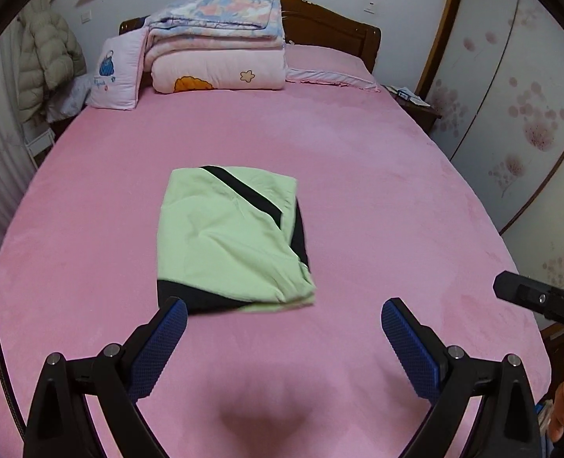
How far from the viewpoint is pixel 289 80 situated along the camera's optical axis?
3.571 ft

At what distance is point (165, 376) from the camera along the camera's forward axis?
286 mm

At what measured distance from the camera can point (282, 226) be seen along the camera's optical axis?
419 mm

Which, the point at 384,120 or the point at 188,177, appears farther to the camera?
the point at 384,120

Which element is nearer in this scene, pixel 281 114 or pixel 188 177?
pixel 188 177

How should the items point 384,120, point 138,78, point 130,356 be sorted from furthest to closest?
point 384,120, point 138,78, point 130,356

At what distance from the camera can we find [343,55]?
1.18m

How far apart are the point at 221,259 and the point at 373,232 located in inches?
13.63

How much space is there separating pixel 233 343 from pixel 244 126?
0.65 meters

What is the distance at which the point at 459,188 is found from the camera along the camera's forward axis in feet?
2.38

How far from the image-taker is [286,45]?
114.0 cm

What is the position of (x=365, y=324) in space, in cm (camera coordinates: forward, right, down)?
(38.4, 14.9, 17.1)

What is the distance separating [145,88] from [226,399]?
4.155ft

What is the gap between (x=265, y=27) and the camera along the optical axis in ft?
2.38

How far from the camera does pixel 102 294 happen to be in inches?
13.54

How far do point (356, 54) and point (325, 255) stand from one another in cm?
152.5

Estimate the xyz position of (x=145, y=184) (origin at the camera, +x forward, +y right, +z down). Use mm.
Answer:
(522, -341, -111)

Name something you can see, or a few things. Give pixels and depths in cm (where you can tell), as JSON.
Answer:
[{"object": "pillow", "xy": [117, 76], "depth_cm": 66.3}, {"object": "headboard", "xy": [333, 27]}, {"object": "folded garment", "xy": [228, 238], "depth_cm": 38.7}, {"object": "pink bedspread", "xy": [380, 187], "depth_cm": 63.3}]
